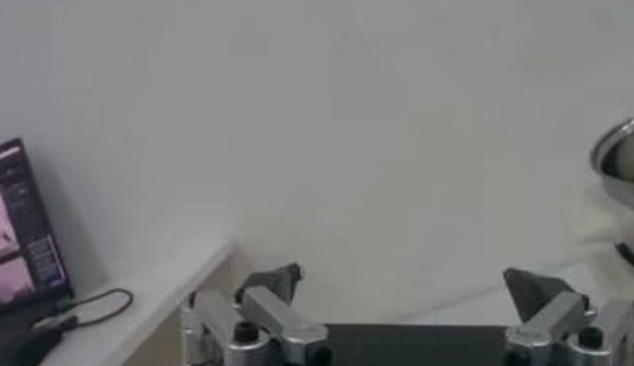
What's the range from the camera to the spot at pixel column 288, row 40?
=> I'd say 29.4 in.
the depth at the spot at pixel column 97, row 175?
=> Depth: 34.6 in.
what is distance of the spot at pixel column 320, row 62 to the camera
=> Looks like 29.1 in.
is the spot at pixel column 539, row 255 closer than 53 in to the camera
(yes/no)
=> Yes
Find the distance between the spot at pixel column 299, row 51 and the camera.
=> 29.3 in from the camera.
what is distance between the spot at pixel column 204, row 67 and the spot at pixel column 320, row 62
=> It's about 7.0 in.
